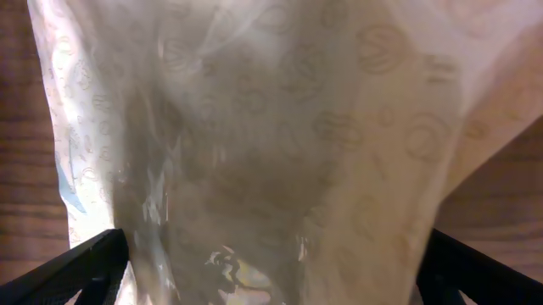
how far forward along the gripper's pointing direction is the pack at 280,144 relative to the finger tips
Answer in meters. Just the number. 0.010
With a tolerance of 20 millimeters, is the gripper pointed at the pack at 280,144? No.
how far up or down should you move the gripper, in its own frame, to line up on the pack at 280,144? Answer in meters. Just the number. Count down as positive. -0.036
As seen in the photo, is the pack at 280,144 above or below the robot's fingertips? Above.
